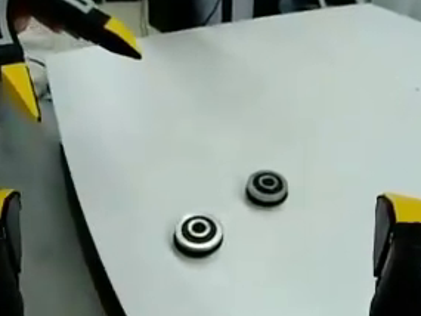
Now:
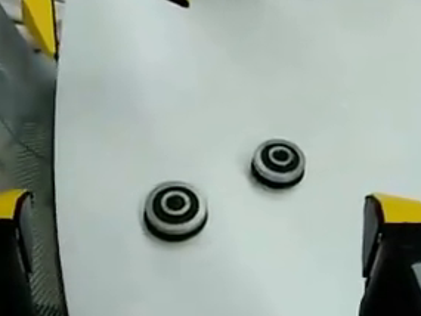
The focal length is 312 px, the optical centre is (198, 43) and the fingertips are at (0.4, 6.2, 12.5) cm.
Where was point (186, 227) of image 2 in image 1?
[209, 245]
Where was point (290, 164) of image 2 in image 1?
[276, 187]
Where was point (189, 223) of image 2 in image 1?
[211, 242]
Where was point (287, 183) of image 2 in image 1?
[276, 202]
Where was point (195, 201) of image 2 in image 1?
[213, 225]
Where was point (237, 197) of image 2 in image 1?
[239, 217]
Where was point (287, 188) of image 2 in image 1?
[276, 206]
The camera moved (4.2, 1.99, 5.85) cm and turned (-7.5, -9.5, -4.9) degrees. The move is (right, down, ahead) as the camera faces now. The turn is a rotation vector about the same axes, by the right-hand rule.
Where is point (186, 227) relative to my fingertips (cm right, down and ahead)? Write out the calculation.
In image 1: (209, 245)
Lens distortion: significant, but it mostly cancels in the depth
Without the rotation = (209, 245) rotated by (7.5, 9.5, 4.9) degrees = (244, 196)
Shift in x = 244 − 186 = 58 px
Pixels from centre = 244 − 198 = 46 px
Depth = (focal length × move right − pixels from centre × move ahead) ÷ shift = (312 × 4.2 − 46 × 5.85) ÷ 58 = (1310.4 − 269.1) ÷ 58 = 1041.3 ÷ 58 = 18.0 cm
Right of the camera ≈ -0.7 cm
Down from the camera ≈ 12.2 cm
Offset = (right, down, depth) − fingertips = (-0.7, 12.2, 18.0) − (0.4, 6.2, 12.5) = (-1.1, 6.0, 5.5) cm
Would the fingertips close on that exact spot? no
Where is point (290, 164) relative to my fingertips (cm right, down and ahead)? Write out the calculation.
In image 1: (276, 187)
Lens distortion: significant, but it mostly cancels in the depth
Without the rotation = (276, 187) rotated by (7.5, 9.5, 4.9) degrees = (317, 154)
Shift in x = 317 − 290 = 27 px
Pixels from centre = 317 − 198 = 119 px
Depth = (focal length × move right − pixels from centre × move ahead) ÷ shift = (312 × 4.2 − 119 × 5.85) ÷ 27 = (1310.4 − 696.15) ÷ 27 = 614.25 ÷ 27 = 22.8 cm
Right of the camera ≈ 7.3 cm
Down from the camera ≈ 9.6 cm
Offset = (right, down, depth) − fingertips = (7.3, 9.6, 22.8) − (0.4, 6.2, 12.5) = (6.9, 3.4, 10.3) cm
Would the fingertips close on that exact spot? no
